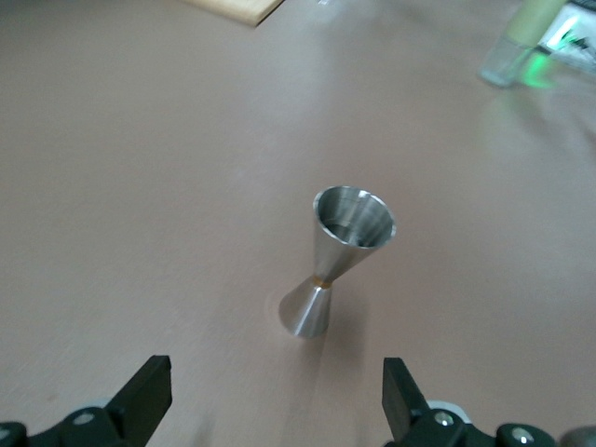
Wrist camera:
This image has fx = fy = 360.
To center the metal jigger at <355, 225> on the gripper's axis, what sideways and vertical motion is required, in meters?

Right 0.044 m, then up 0.058 m.

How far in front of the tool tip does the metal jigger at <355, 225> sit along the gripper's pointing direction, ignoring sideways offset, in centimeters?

6.4 cm.

